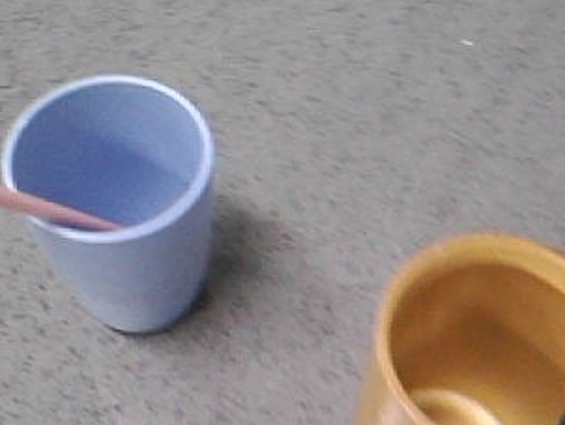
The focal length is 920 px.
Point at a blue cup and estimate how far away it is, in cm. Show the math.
Position in the image: (113, 146)
Opposite edges: (69, 84), (188, 307)
Span in the image = √((188 − 69)² + (307 − 84)²) = 253 px
Real span ≈ 11.1 cm
Distance = focal length × real span ÷ span in the image = 920 × 11.1 ÷ 253 = 40.4 cm
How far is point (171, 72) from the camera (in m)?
0.514
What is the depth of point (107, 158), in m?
0.396
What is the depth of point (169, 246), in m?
0.352
